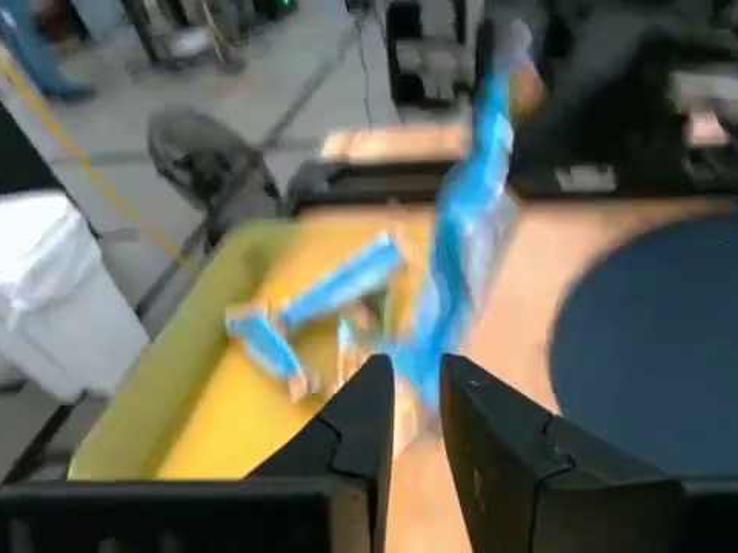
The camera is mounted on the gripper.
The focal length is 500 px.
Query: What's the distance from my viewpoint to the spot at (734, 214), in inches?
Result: roughly 16.7 inches
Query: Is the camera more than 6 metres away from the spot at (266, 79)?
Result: no
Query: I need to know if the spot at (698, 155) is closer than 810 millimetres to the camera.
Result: yes
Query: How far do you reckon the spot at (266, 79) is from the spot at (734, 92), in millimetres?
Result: roughly 3646 millimetres
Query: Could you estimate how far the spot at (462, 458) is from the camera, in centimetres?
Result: roughly 8.8 centimetres
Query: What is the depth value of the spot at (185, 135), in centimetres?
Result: roughly 173.8 centimetres
